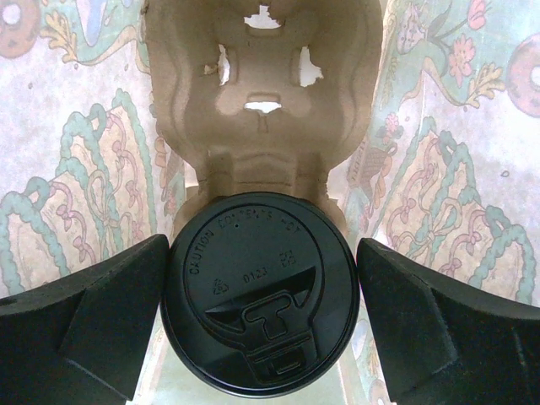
Relative to the camera, point (388, 315) sits at a depth of 11.2cm.
The estimated depth of point (302, 326) from the camera is 14.0cm.
The camera's distance to point (293, 347) comes out to 13.9cm.
Point (276, 346) is at a depth of 13.9cm.
Between point (277, 234) and point (47, 71), the one that lies farther from the camera is point (47, 71).
The depth of point (252, 218) is 14.4cm.
distance from point (252, 218) to point (388, 315) is roughly 6.5cm
